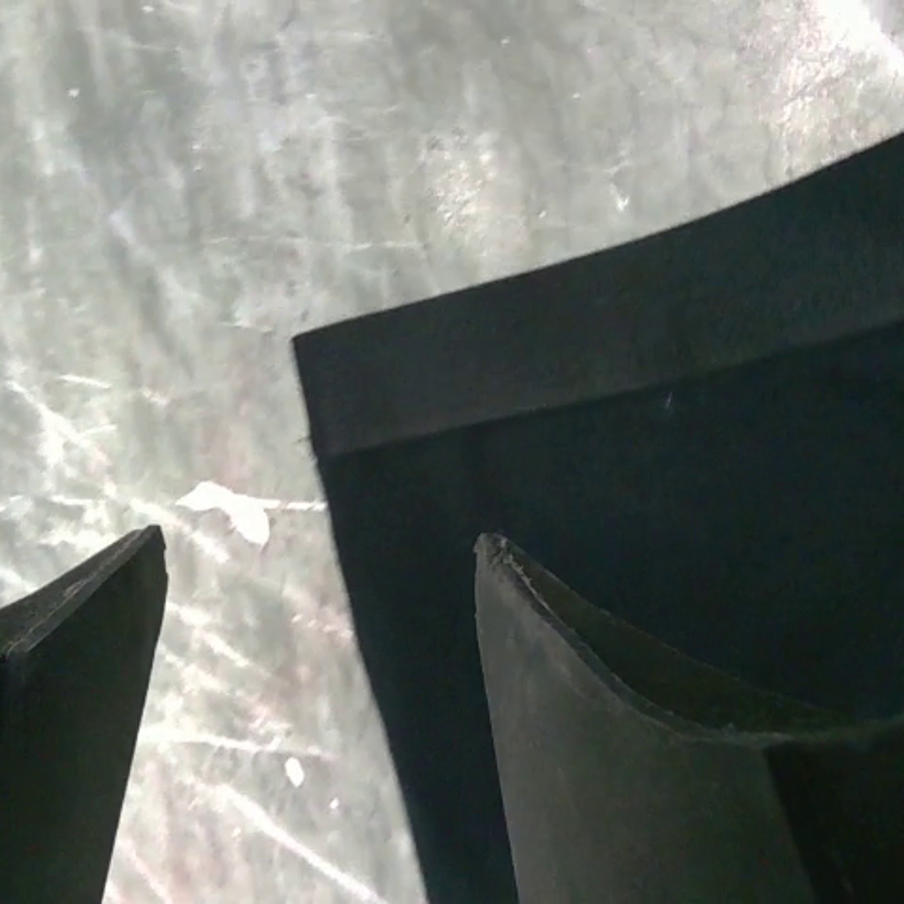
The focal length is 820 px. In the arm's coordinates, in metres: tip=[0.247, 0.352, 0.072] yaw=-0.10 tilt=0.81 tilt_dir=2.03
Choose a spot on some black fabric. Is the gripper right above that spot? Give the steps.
Black fabric: pixel (773, 413)
Where the gripper would land: (448, 478)
Gap right in the image ≈ 0.070 m
Gap up in the image ≈ 0.022 m
Image right, in the arm's axes = (cos(yaw), sin(yaw)) = (cos(-0.10), sin(-0.10)) = (0.995, -0.100)
Image up, in the arm's axes = (-sin(yaw), cos(yaw)) = (0.100, 0.995)
Move = gap right · image right + gap up · image up = 0.070 · (0.995, -0.100) + 0.022 · (0.100, 0.995) = (0.072, 0.015) m
Target = tip + move = (0.247, 0.352) + (0.072, 0.015) = (0.319, 0.367) m
Distance to move = √(0.072² + 0.015²) = 0.074 m
Lined up (within 0.02 m)? 0.074 ≥ 0.02, so no
